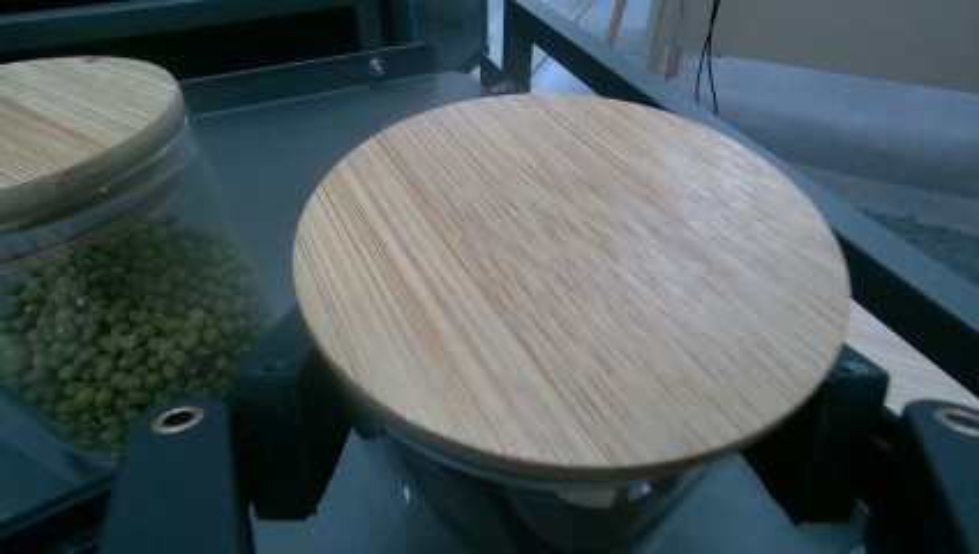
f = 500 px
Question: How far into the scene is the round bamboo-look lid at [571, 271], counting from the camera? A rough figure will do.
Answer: 5 cm.

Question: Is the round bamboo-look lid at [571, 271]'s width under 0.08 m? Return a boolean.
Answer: True

